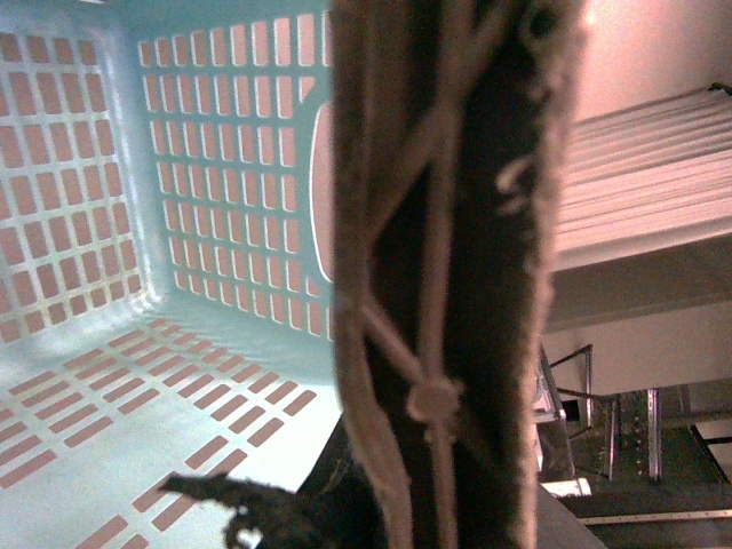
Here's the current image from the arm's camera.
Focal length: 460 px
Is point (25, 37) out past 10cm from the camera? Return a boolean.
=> True
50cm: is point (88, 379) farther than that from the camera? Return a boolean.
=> False
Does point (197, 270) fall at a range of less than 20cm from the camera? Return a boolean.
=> False
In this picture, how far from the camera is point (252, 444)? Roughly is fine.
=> Somewhere near 26cm.
